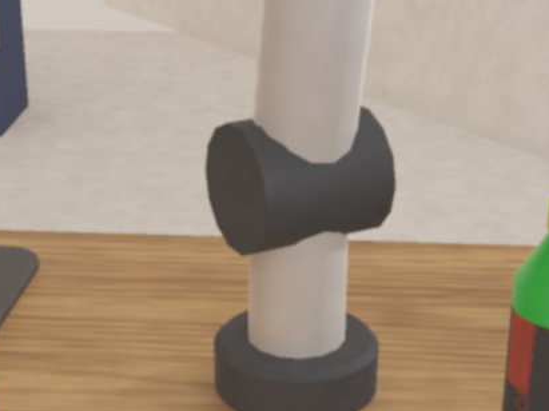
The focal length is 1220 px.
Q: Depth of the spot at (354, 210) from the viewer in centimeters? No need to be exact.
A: 65 cm
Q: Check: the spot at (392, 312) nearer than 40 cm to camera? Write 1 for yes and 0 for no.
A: 0
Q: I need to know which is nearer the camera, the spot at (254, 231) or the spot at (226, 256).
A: the spot at (254, 231)
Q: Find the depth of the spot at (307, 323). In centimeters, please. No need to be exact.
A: 67 cm
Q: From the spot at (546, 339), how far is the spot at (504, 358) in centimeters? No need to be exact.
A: 14 cm
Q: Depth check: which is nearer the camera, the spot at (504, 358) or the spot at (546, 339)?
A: the spot at (546, 339)
